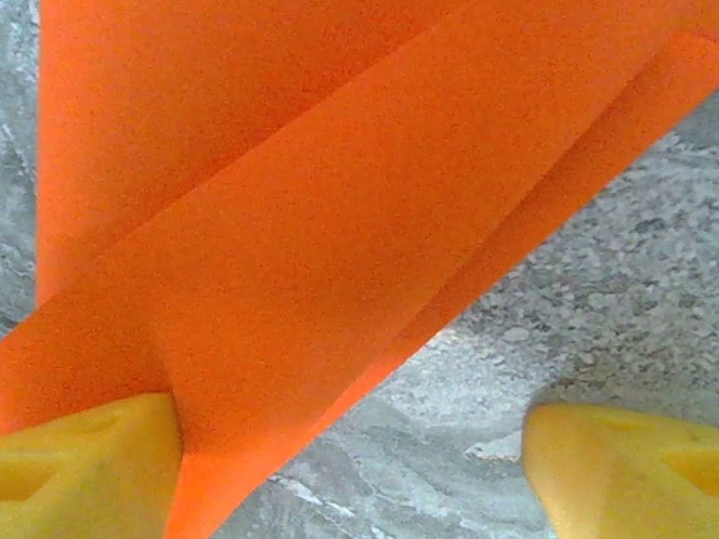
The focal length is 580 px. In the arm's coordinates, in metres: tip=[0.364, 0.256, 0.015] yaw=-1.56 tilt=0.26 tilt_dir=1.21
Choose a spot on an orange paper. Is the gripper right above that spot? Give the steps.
Orange paper: pixel (311, 128)
Where the gripper would land: (371, 408)
Gap right in the image: about -0.004 m
Gap up in the image: about 0.049 m
Image right, in the arm's axes = (cos(yaw), sin(yaw)) = (cos(-1.56), sin(-1.56)) = (0.011, -1.000)
Image up, in the arm's axes = (-sin(yaw), cos(yaw)) = (1.000, 0.011)
Move = gap right * image right + gap up * image up = -0.004 * (0.011, -1.000) + 0.049 * (1.000, 0.011) = (0.049, 0.005) m
New position = tip + move = (0.364, 0.256) + (0.049, 0.005) = (0.413, 0.261) m
Length of the move = sqrt(0.049^2 + 0.005^2) = 0.049 m
Lined up (within 0.02 m)? 0.049 >= 0.02, so no
